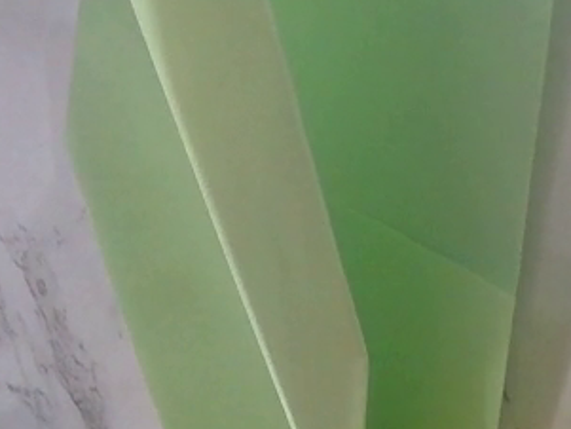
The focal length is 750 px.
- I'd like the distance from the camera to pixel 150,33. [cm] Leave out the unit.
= 12.8
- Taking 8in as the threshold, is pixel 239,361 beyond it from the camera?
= no
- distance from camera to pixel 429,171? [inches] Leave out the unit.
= 3.2
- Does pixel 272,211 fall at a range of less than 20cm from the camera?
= yes
